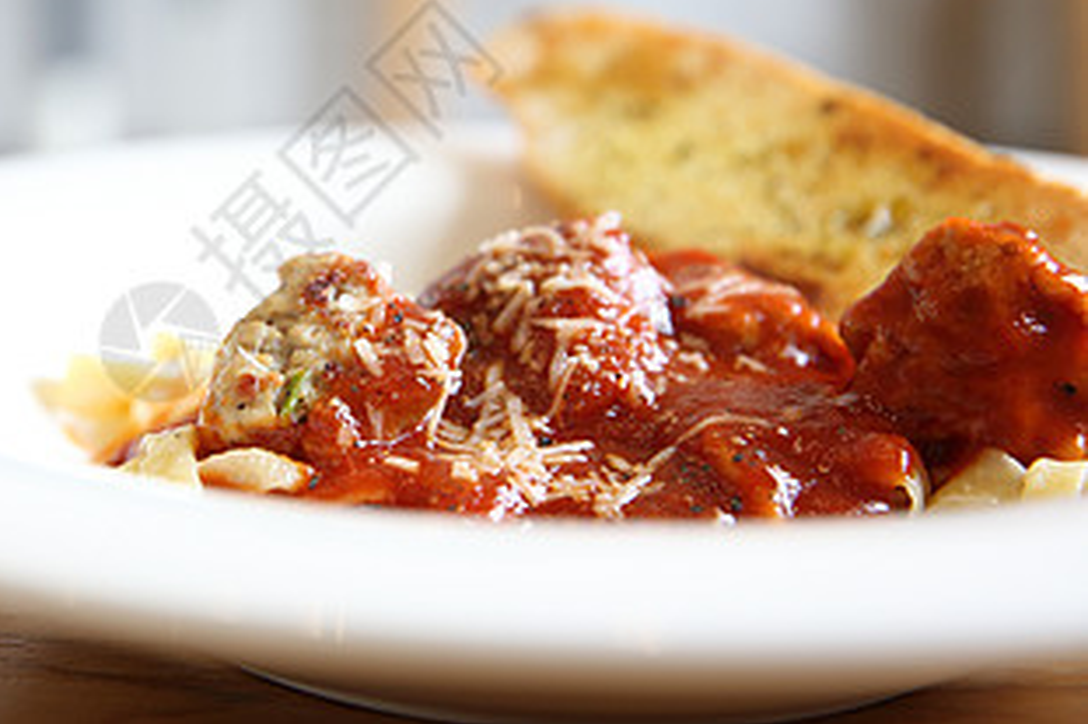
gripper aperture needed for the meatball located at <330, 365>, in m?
around 0.038 metres

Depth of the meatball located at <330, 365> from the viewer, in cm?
around 38.4 centimetres

